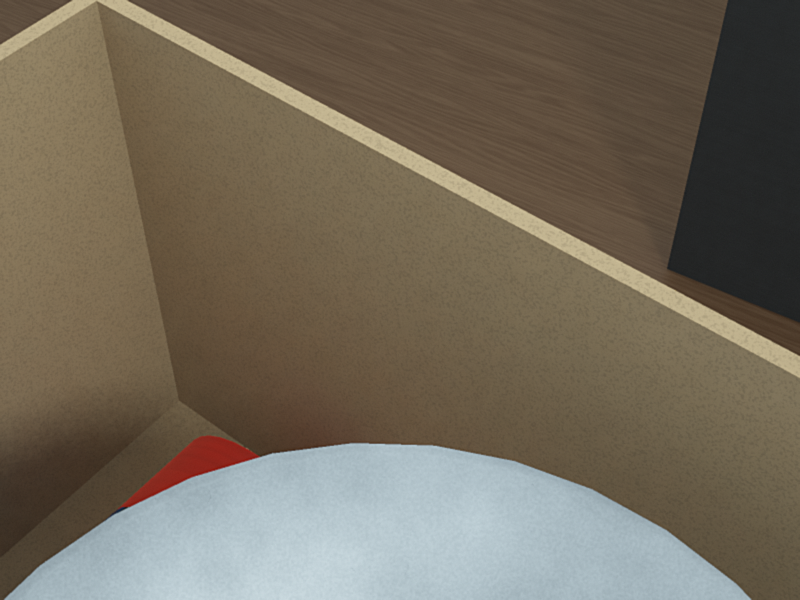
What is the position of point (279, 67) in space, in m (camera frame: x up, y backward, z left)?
(0.402, -2.235, 0.208)

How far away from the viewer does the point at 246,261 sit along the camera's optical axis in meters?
0.468

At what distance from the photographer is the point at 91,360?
52.0 centimetres

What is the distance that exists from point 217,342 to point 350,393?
0.246 feet

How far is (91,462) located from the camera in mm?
555

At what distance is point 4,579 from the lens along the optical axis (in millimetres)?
527

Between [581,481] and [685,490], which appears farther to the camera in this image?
[581,481]

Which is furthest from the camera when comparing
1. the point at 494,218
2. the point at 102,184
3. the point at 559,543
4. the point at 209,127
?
the point at 102,184

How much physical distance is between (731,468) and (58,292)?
25.6 centimetres

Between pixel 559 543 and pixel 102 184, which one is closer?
pixel 559 543

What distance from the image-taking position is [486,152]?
2.090 meters

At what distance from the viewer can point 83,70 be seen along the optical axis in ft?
1.435

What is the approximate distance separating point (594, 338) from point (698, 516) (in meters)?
0.066

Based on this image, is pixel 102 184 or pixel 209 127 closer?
pixel 209 127

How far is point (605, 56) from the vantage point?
2.257m

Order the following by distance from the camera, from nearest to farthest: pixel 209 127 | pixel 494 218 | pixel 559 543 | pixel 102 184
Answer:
pixel 559 543
pixel 494 218
pixel 209 127
pixel 102 184

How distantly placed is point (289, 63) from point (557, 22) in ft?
1.606

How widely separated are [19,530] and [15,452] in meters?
0.045

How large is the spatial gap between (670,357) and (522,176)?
172.1cm

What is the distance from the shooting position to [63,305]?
1.603 ft

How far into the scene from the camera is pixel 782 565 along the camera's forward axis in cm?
37.3

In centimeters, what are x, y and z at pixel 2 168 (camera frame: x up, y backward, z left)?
(4.4, -42.9, 13.2)

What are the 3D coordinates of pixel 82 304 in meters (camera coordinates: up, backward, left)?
(-0.002, -0.498, 0.122)
